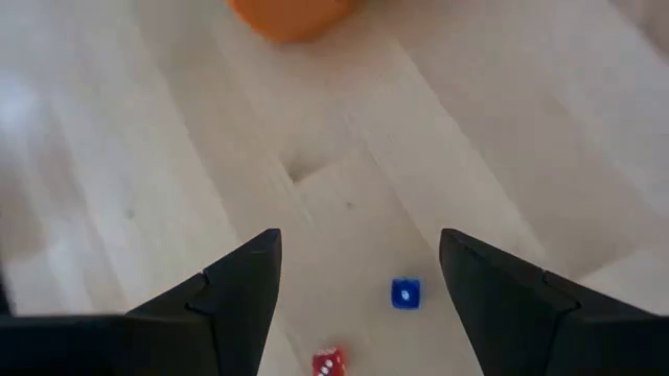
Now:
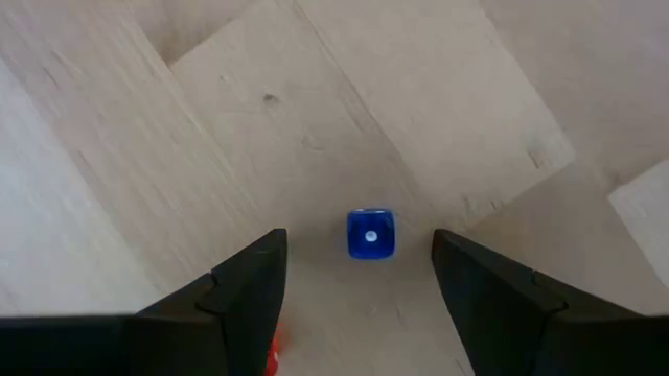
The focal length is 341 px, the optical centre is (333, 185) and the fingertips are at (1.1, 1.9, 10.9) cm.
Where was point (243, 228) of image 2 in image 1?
[321, 287]
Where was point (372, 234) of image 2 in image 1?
[405, 292]
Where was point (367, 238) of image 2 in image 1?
[402, 295]
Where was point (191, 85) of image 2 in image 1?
[306, 195]
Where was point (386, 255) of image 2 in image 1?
[415, 306]
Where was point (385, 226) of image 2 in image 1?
[414, 287]
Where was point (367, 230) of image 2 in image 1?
[402, 290]
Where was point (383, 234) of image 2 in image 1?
[412, 293]
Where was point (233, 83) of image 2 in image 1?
[329, 195]
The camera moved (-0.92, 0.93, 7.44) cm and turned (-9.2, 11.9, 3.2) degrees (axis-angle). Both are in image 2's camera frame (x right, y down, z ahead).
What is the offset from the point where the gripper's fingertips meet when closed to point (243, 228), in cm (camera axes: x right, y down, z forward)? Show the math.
Match in image 1: (321, 287)
Lens distortion: small, but the shift is too small to rely on once the turn is undone
Depth ~ 11.1 cm
Right of the camera = (x - centre x) * depth / focal length = (243 - 333) * 11.1 / 341 = -2.9 cm
Down from the camera = (y - centre y) * depth / focal length = (228 - 185) * 11.1 / 341 = 1.4 cm
From the fingertips = (right, down, depth) - fingertips = (-2.9, 1.4, 11.1) - (1.1, 1.9, 10.9) = (-4.0, -0.5, 0.2) cm
Between the fingers? maybe
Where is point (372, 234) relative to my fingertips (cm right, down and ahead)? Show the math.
Match in image 1: (405, 292)
Lens distortion: small
Without the rotation = (405, 292) rotated by (9.2, -11.9, -3.2) degrees = (336, 230)
Disparity in x = 336 - 372 = -36 px
Pixels from centre = 336 - 333 = 3 px
Depth = (focal length * move right - pixels from centre * move ahead) / disparity = (341 * (-0.92) - 3 * 7.44) / (-36) = (-313.72 - 22.32) / (-36) = -336.04 / (-36) = 9.3 cm
Right of the camera = (x - centre x) * depth / focal length = (372 - 333) * 9.3 / 341 = 1.1 cm
Down from the camera = (y - centre y) * depth / focal length = (234 - 185) * 9.3 / 341 = 1.3 cm
From the fingertips = (right, down, depth) - fingertips = (1.1, 1.3, 9.3) - (1.1, 1.9, 10.9) = (0.0, -0.6, -1.6) cm
Between the fingers? maybe
